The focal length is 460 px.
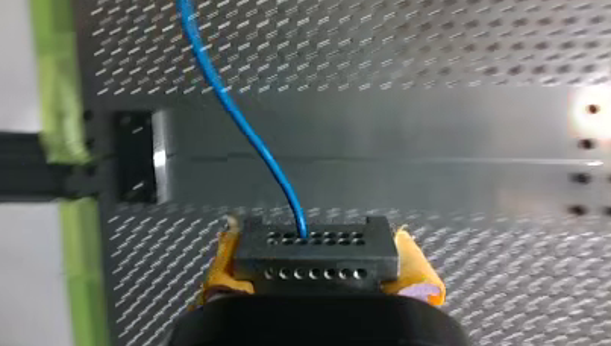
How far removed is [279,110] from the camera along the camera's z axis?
458 mm

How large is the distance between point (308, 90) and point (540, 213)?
24.7 centimetres

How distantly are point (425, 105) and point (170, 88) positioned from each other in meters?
0.258

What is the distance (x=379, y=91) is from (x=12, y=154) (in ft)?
1.409

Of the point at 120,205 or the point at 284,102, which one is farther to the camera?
the point at 120,205

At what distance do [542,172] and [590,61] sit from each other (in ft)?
0.333

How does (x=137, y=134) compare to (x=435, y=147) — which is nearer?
(x=435, y=147)

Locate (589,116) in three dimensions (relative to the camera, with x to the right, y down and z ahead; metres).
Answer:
(0.248, -0.050, 0.400)

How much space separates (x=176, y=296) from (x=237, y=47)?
285 millimetres

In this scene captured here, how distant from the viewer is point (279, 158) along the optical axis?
0.467 metres

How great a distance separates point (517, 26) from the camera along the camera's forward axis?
0.399m

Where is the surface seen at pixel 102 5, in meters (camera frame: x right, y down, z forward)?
(-0.209, -0.172, 0.477)

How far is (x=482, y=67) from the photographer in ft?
1.348

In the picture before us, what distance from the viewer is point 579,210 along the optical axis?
0.416 m

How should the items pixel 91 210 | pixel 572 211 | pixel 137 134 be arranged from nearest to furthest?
pixel 572 211 < pixel 137 134 < pixel 91 210

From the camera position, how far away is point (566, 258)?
426 millimetres

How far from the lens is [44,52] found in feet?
1.642

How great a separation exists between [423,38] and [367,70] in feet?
0.186

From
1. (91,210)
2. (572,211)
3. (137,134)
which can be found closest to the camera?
(572,211)

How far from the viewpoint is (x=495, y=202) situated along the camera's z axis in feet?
1.412

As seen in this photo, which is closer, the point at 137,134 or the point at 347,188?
the point at 347,188

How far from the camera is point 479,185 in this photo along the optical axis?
430 mm

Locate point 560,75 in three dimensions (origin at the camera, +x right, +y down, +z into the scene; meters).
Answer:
(0.221, -0.085, 0.399)
